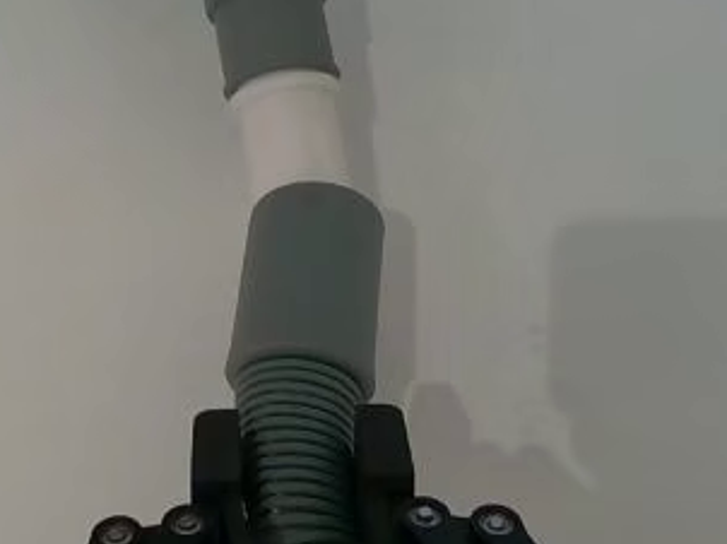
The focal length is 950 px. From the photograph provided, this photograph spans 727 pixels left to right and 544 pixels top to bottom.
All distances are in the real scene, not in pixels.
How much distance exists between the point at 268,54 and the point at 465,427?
3.46 inches

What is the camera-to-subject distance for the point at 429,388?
208 mm

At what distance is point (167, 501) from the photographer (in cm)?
19.7

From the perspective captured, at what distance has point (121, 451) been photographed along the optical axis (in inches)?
7.90

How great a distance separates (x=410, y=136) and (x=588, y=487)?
93 millimetres

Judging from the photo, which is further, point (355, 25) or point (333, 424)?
point (355, 25)

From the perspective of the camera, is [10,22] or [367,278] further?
[10,22]

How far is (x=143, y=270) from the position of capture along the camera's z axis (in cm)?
22.0

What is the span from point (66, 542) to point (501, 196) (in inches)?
4.98

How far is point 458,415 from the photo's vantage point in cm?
20.6

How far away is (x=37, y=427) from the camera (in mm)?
203

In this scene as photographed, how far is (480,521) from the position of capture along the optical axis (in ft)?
0.486

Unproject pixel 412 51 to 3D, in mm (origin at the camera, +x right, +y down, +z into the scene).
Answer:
(12, -55, 247)

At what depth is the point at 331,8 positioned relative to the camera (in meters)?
0.252

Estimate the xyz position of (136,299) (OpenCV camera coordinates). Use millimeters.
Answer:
(-53, 6, 216)

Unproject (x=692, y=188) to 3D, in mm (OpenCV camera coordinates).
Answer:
(76, -19, 231)

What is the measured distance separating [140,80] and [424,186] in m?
0.078

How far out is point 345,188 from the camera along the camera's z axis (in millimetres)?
187

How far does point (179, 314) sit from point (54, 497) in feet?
0.162

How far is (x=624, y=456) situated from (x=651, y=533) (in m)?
0.016
